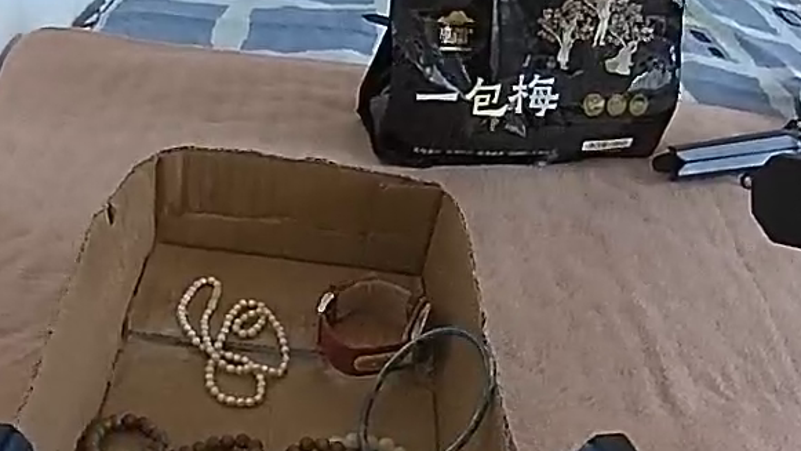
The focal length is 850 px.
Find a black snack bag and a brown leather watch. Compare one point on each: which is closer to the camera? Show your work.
Black snack bag: pixel (508, 54), depth ≈ 56.8 cm
Brown leather watch: pixel (370, 322), depth ≈ 43.7 cm
Comparison: 43.7 < 56.8
Closer to the camera: brown leather watch
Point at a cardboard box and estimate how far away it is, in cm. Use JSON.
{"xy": [277, 228], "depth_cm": 47.2}
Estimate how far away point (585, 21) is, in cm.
56.7
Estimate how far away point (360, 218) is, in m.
0.465
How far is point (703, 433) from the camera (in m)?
0.387
